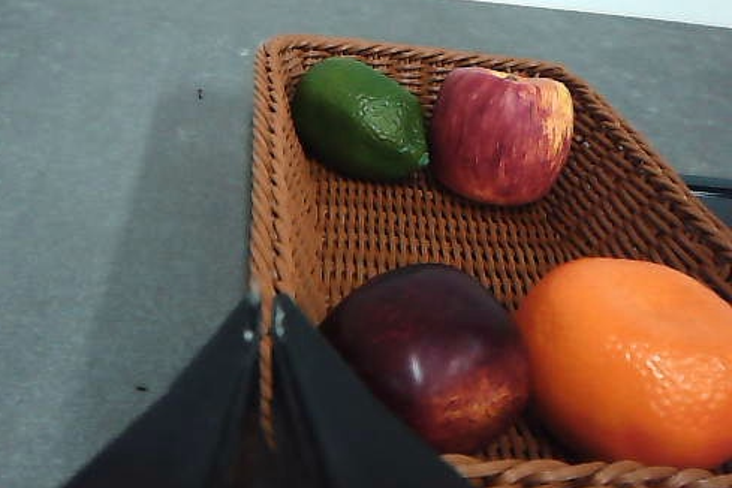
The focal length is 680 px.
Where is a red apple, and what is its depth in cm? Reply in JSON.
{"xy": [500, 130], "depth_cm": 33.2}
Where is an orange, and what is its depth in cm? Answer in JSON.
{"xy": [627, 337], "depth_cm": 21.3}
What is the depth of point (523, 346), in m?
0.216
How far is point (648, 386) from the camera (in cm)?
20.4
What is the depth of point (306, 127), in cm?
37.5
